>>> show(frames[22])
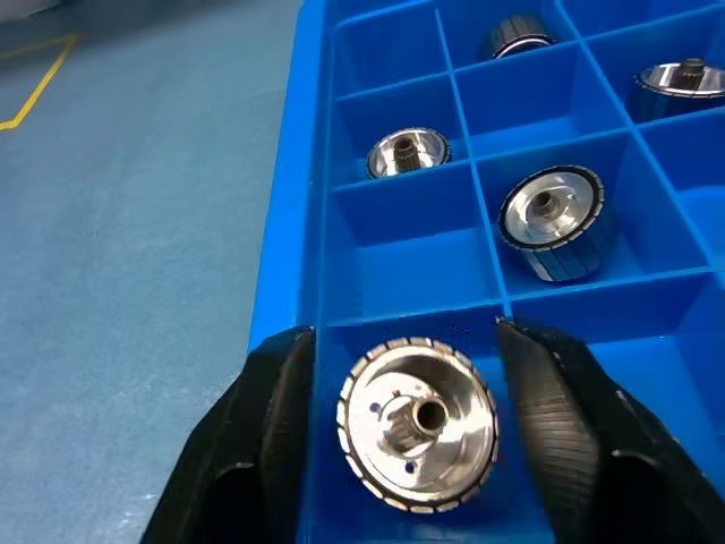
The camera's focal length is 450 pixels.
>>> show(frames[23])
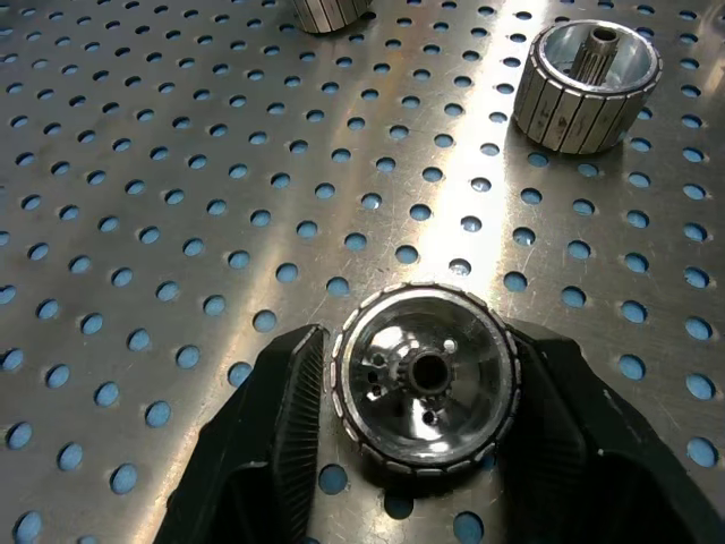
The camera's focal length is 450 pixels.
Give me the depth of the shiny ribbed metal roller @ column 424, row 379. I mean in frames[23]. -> Maybe 0.093 meters.
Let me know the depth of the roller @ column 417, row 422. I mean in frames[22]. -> Estimated at 0.105 meters.
